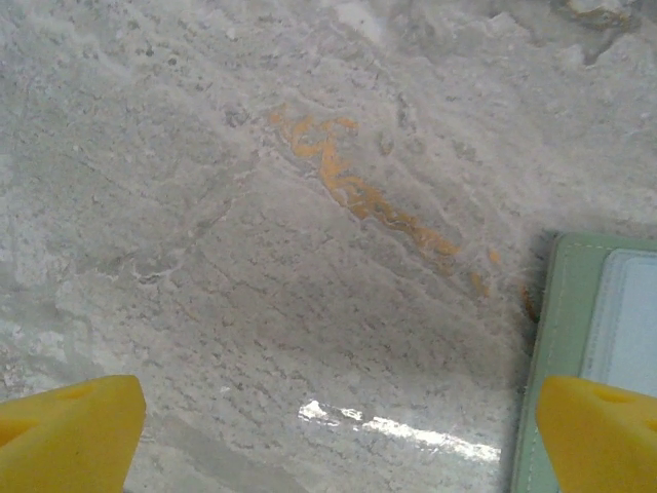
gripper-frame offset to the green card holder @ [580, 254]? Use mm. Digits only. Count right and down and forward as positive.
(68, -21, 33)
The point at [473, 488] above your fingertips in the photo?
no
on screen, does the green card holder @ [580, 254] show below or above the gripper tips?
above
